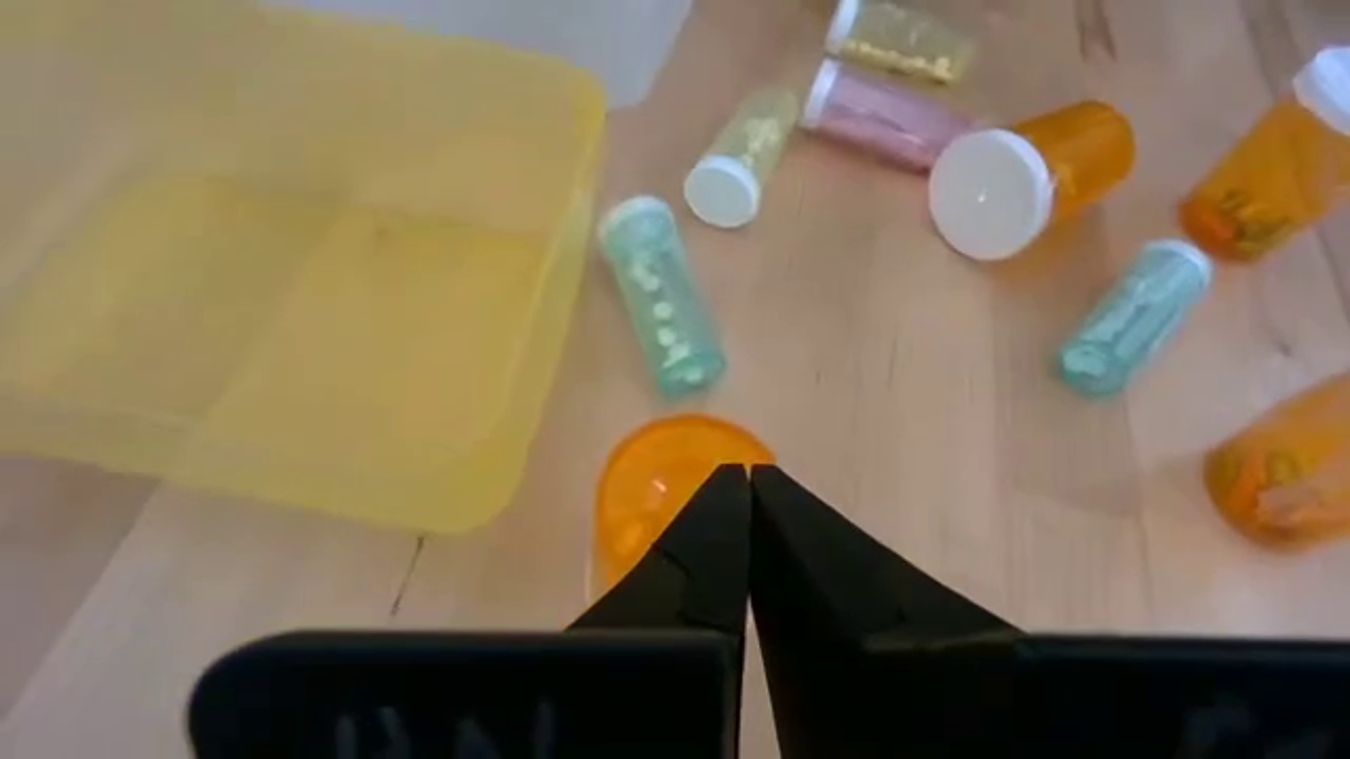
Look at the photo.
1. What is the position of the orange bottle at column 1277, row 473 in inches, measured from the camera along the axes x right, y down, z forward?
(7.1, 1.0, 8.1)
